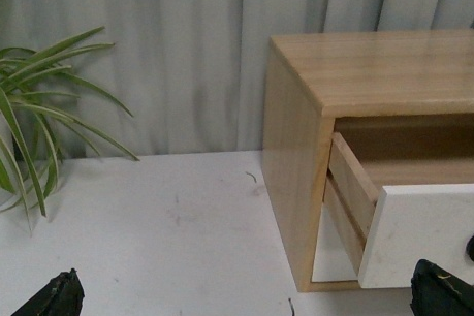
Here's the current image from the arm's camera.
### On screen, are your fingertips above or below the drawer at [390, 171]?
In the image, the fingertips are below the drawer at [390, 171].

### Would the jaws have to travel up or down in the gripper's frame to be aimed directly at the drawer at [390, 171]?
Move down.

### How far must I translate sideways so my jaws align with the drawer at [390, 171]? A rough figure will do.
It's 17 centimetres to the right.

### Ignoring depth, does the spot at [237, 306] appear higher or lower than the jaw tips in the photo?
In the photo, the spot at [237, 306] appears lower than the jaw tips.

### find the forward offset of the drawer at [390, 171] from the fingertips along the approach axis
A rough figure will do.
About 26 centimetres.

